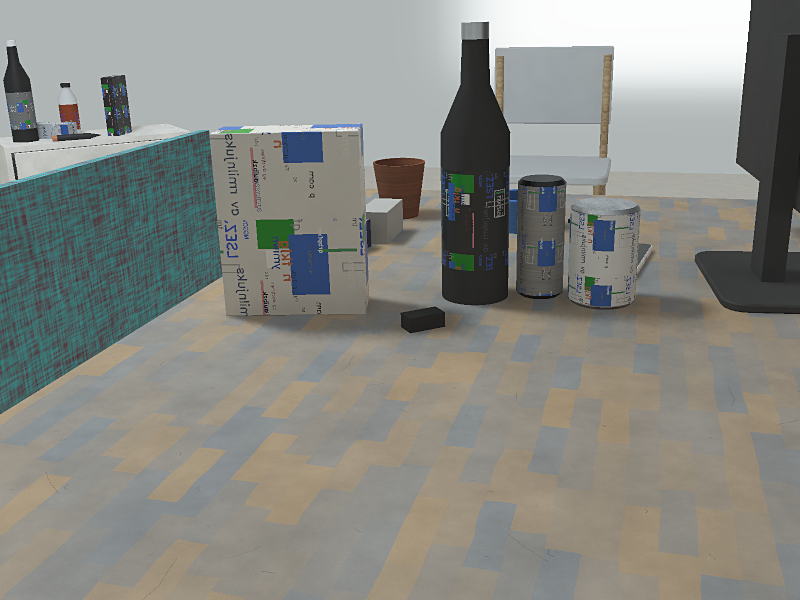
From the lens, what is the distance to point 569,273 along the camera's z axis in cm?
96.8

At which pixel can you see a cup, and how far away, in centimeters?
(401,182), 136.0 centimeters

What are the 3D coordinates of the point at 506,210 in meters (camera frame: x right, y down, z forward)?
(0.117, -0.098, 0.960)

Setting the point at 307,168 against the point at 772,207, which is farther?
the point at 772,207

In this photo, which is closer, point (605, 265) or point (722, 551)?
point (722, 551)

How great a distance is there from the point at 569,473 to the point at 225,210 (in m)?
0.483

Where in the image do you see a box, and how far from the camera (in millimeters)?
[291, 219], 924 millimeters

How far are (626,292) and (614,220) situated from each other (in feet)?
0.275

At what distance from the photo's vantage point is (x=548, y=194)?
0.947m

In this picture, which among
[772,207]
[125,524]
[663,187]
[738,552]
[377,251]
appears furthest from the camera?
[663,187]

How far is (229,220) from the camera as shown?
927mm

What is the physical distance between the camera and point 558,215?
96.0 cm

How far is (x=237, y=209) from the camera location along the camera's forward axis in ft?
3.027

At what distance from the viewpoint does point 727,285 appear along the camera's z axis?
98.7 centimetres

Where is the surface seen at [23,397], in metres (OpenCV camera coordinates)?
(-0.532, 0.138, 1.234)

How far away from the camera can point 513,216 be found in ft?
4.175

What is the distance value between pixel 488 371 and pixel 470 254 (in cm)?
19.8

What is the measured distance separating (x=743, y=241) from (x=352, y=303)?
59.0cm

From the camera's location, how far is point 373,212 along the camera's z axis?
4.029ft
